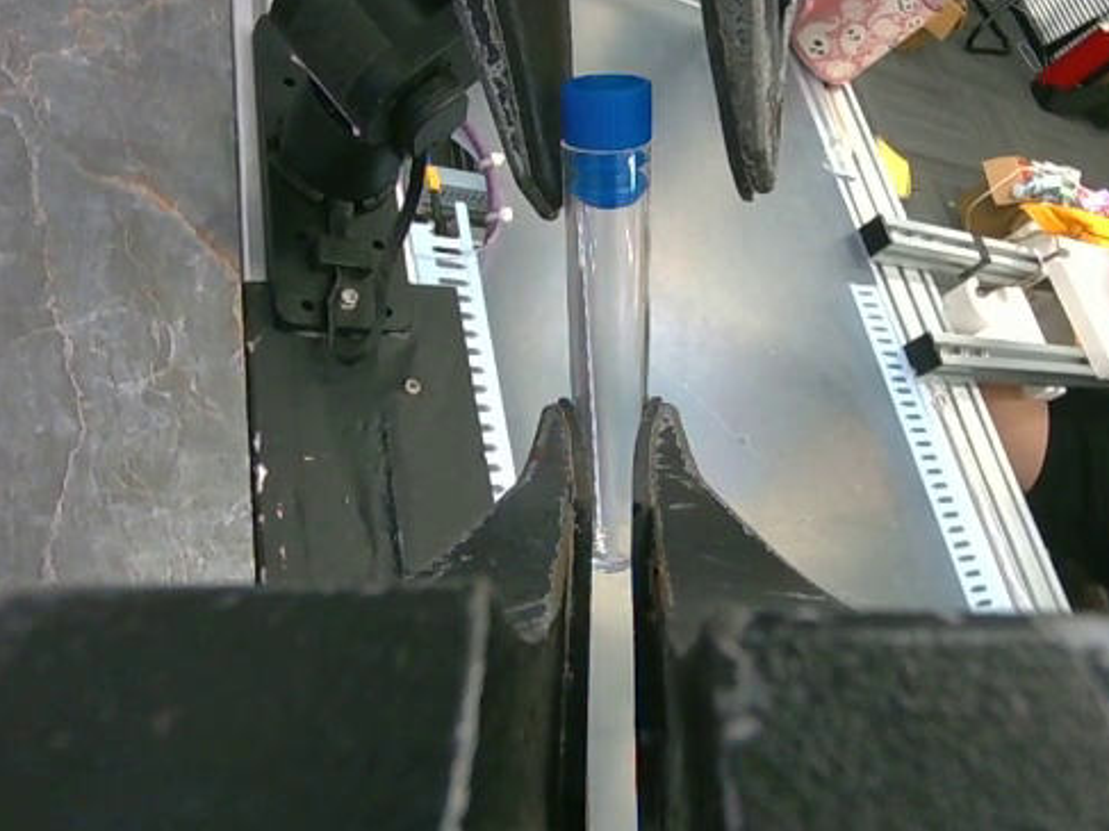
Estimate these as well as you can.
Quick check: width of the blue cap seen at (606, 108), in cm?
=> The blue cap seen at (606, 108): about 1.2cm.
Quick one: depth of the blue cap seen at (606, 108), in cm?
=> I'd estimate 11.9cm.
